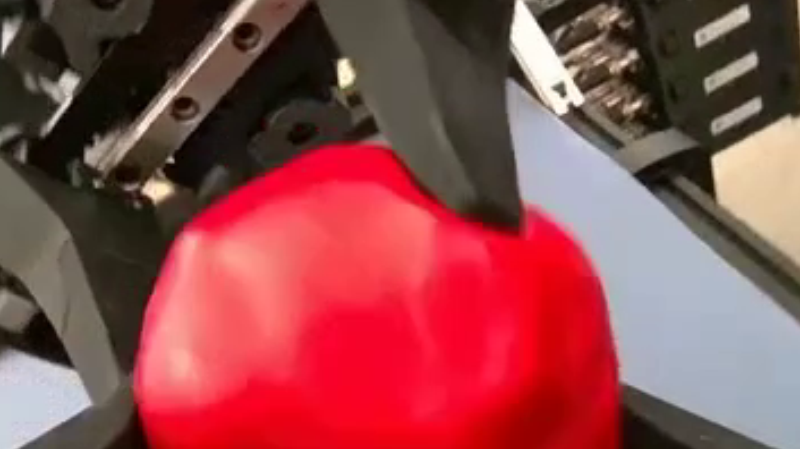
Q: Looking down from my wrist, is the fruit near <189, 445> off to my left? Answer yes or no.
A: Yes
